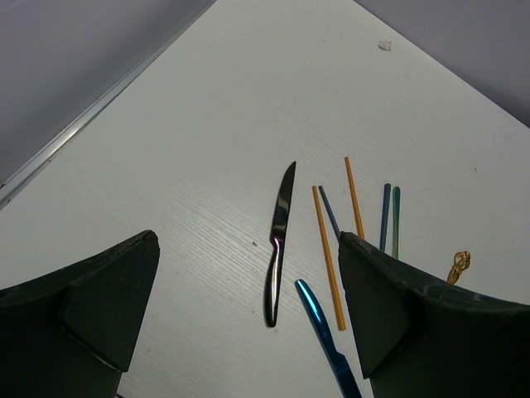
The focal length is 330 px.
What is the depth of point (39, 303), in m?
0.071
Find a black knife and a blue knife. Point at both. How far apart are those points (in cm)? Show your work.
Black knife: at (278, 230), depth ≈ 41.5 cm
Blue knife: at (337, 360), depth ≈ 38.4 cm
Difference across the image ≈ 16.7 cm
Depth difference = 41.5 - 38.4 = 3.1 cm
Straight-line distance = sqrt(difference across the image^2 + depth difference^2) = sqrt(16.7^2 + 3.1^2) = 17.0 cm
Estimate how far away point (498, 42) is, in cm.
53.0
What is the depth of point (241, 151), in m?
0.439
